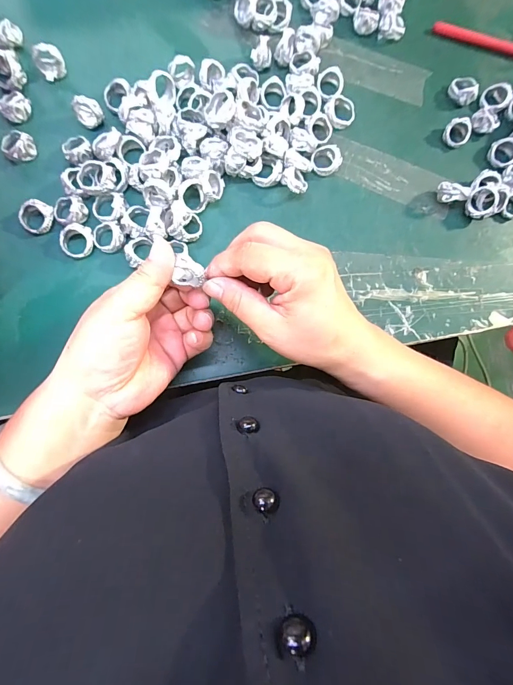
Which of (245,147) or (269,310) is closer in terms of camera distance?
(269,310)

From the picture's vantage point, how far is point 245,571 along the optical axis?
124 millimetres

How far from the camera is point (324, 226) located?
32.2 centimetres

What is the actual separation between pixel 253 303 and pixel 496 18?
45.3 centimetres

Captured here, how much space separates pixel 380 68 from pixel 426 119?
0.070m

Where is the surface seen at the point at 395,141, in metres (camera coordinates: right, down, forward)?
(0.140, -0.202, 0.343)

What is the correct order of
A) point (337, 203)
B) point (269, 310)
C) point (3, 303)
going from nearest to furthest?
point (269, 310)
point (3, 303)
point (337, 203)

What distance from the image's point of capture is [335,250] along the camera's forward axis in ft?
1.048

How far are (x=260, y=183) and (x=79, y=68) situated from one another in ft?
0.684

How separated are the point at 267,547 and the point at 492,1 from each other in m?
0.576

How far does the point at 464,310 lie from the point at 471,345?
0.916 meters

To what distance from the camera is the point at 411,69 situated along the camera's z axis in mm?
353

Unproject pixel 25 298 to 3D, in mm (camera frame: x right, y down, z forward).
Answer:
(-195, -37, 289)

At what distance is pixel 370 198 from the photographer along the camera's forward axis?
0.333 metres

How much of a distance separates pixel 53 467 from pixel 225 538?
12.8 centimetres

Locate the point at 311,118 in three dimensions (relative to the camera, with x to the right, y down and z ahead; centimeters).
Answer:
(5.2, -21.0, 32.1)

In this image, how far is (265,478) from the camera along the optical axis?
15.5 cm

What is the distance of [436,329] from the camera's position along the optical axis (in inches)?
12.51

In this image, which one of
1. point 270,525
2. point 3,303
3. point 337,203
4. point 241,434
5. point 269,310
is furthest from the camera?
point 337,203

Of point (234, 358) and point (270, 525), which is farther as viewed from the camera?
point (234, 358)

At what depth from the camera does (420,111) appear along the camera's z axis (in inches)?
13.78

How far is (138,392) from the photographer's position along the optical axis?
218 millimetres

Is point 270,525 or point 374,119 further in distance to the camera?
point 374,119
